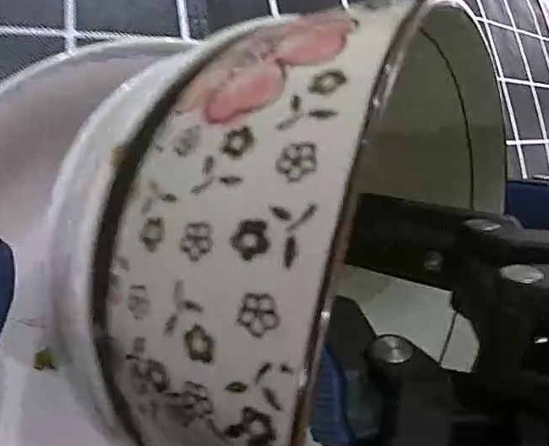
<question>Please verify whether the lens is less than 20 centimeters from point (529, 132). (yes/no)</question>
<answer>No.</answer>
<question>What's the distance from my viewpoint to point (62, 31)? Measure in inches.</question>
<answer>I'd estimate 7.1 inches.</answer>
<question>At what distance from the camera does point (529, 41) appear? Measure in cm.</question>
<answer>Somewhere near 39.6 centimeters.</answer>
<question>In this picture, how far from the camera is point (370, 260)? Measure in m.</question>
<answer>Approximately 0.117 meters.</answer>
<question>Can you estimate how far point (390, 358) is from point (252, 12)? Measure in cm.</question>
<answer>My estimate is 19.2 centimeters.</answer>
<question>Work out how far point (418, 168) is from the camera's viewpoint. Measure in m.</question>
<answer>Its depth is about 0.137 meters.</answer>
